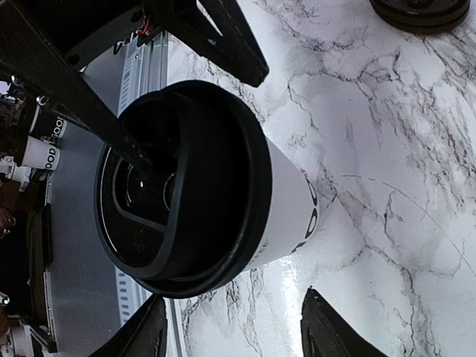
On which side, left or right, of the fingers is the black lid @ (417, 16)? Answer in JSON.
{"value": "right"}
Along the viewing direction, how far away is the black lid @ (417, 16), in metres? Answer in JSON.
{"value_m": 0.120}
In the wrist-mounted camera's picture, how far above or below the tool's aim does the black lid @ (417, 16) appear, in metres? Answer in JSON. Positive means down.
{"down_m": -0.134}
